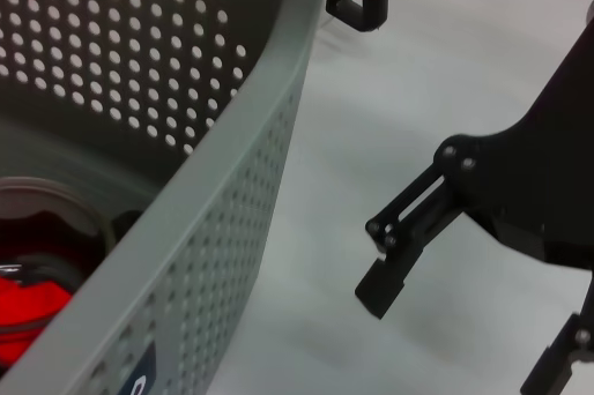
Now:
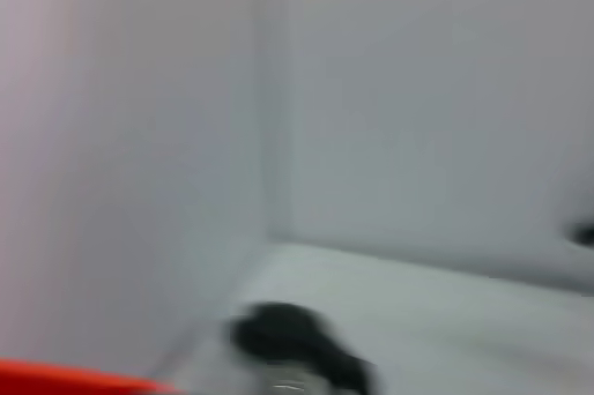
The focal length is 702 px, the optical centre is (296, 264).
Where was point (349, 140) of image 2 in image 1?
out of view
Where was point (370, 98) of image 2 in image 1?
out of view
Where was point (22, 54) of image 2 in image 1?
out of view
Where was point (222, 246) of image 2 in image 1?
out of view
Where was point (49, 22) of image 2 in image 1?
out of view
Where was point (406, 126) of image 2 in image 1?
out of view
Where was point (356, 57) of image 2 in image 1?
out of view
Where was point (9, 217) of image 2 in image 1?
out of view
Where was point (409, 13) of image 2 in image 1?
out of view
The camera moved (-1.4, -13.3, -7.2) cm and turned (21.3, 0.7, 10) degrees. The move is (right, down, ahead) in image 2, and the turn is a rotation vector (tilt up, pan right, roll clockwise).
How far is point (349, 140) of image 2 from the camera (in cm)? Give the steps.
Same point in image 1: out of view, so can't triangulate
Depth by eye ≈ 86.9 cm
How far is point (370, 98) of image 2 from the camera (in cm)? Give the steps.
Same point in image 1: out of view, so can't triangulate
Depth by eye ≈ 83.8 cm
